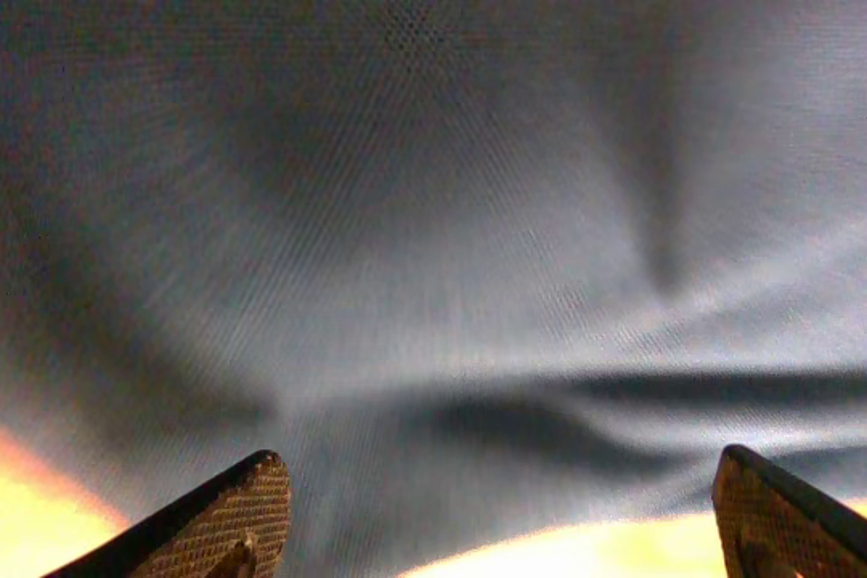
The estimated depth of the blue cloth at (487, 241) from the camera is 131 millimeters.
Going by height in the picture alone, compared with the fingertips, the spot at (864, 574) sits lower.
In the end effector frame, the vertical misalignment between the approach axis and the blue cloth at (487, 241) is 26 millimeters up.
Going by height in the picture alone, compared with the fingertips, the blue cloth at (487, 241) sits higher.
